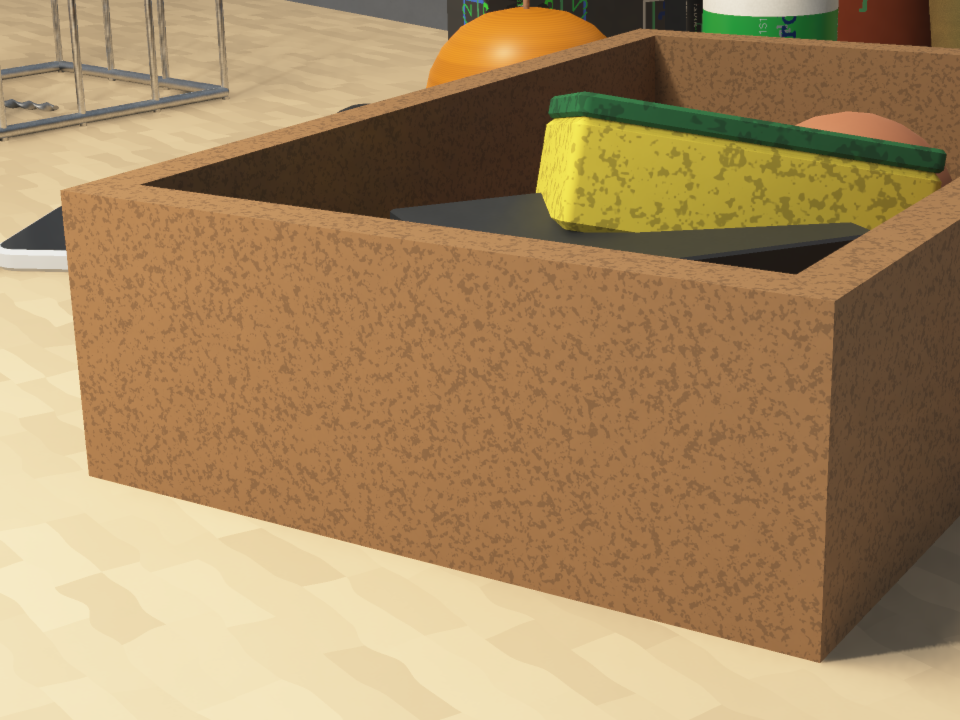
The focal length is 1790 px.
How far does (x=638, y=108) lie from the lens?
43.9 centimetres

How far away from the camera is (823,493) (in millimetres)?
344

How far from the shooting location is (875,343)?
1.161 feet

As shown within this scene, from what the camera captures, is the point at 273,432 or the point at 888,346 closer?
the point at 888,346

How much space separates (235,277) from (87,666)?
0.098 metres

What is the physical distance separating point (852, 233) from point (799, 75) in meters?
0.206

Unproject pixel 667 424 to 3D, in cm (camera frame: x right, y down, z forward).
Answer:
(3.8, 1.3, 35.9)

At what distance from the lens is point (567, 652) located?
1.188 feet

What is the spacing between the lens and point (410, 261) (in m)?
0.383

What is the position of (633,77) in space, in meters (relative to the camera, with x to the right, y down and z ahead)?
(0.056, -0.102, 0.647)

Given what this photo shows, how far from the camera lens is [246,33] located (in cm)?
122.3

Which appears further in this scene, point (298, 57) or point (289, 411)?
point (298, 57)

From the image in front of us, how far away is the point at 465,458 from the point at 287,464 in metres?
0.052

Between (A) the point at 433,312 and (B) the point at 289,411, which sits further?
(B) the point at 289,411

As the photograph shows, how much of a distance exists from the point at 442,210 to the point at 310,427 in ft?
0.276

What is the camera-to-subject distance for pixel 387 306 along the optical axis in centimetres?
39.0

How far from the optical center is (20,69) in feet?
3.477

